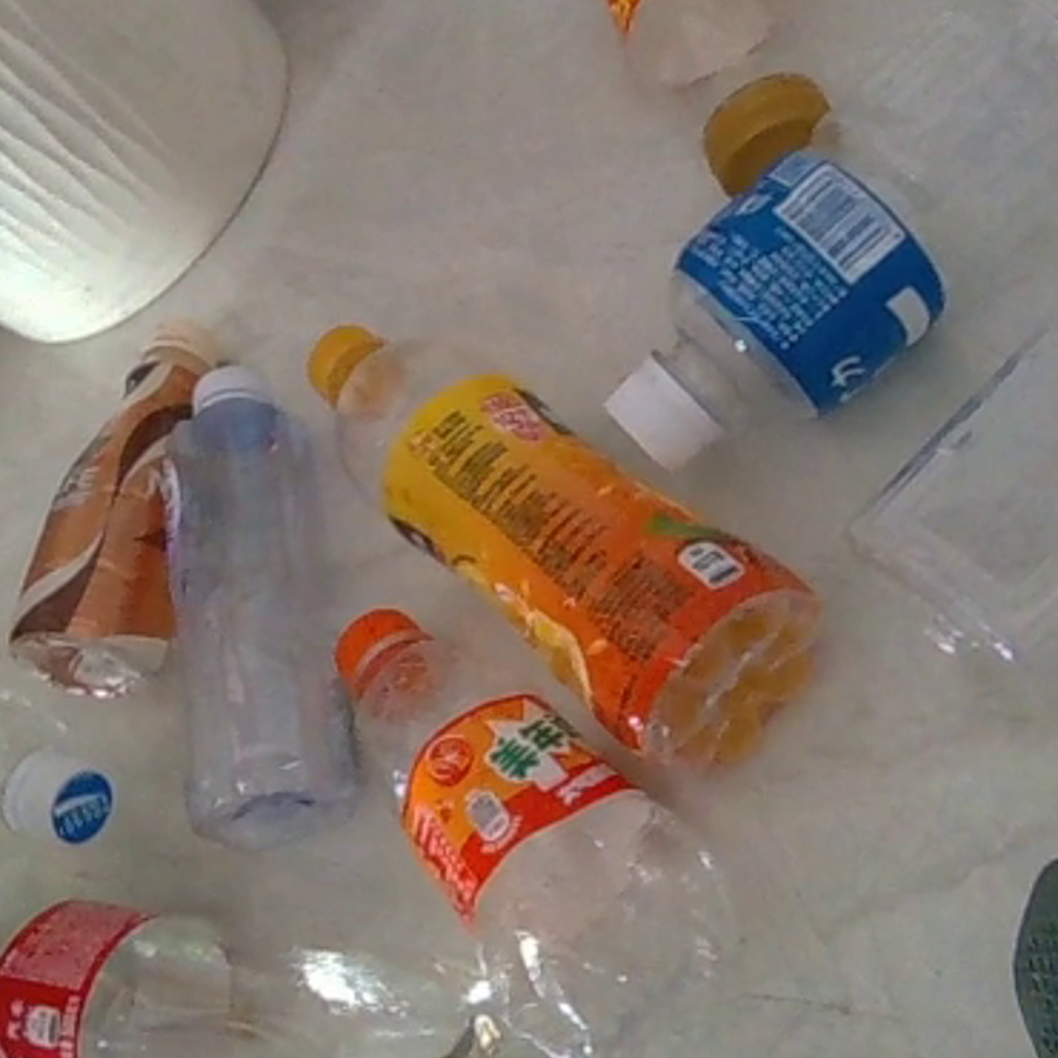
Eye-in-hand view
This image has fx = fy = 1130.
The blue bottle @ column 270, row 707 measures 51 mm across.
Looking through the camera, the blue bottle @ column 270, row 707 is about 355 mm away.
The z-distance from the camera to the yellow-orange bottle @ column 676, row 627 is 268 mm.
